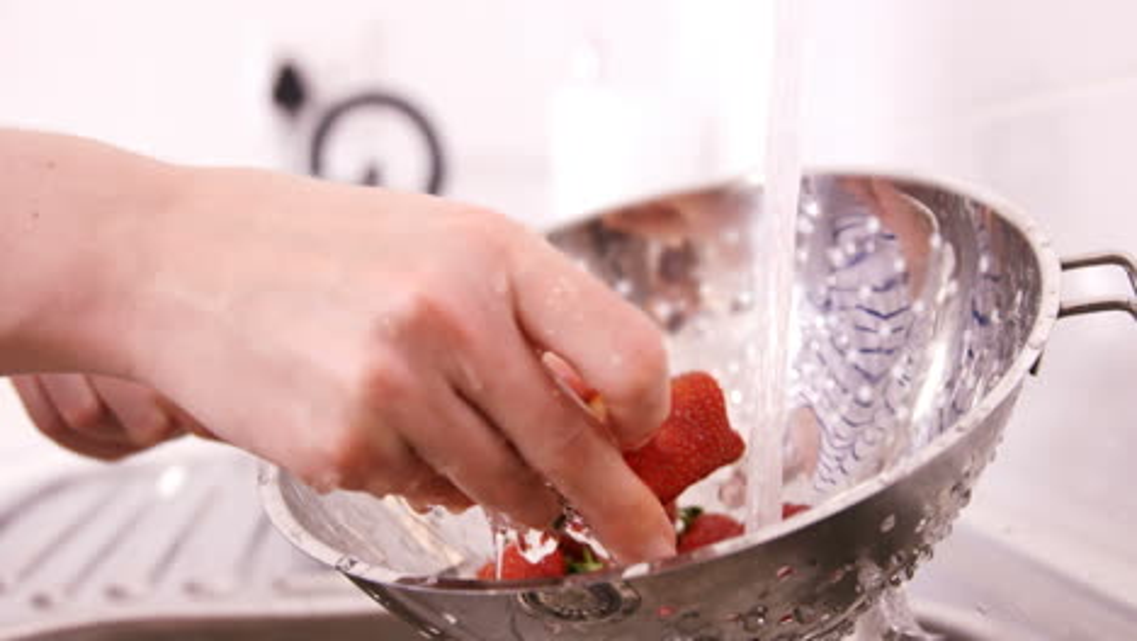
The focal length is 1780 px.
**Question:** Has the spot at (455, 326) got more than 0.2 m of space between it and the camera?
**Answer:** yes

**Question:** camera distance: the spot at (1116, 387) less than the strawberry at (688, 438)?
**Answer:** no

**Question:** From the camera, how far is the spot at (863, 265) in metres? Leave out the unit.
**Answer:** 0.525

**Question:** How far is the spot at (1116, 387) to the strawberry at (688, 438) in metres? Leave out the unit.
**Answer:** 0.193

**Question:** How much distance separates the camera from the spot at (27, 258) in metres? Leave out the unit.
**Answer:** 0.376

**Question:** Checking: how far is the spot at (863, 265) from the spot at (27, 258) in metres? Leave out the unit.
**Answer:** 0.250

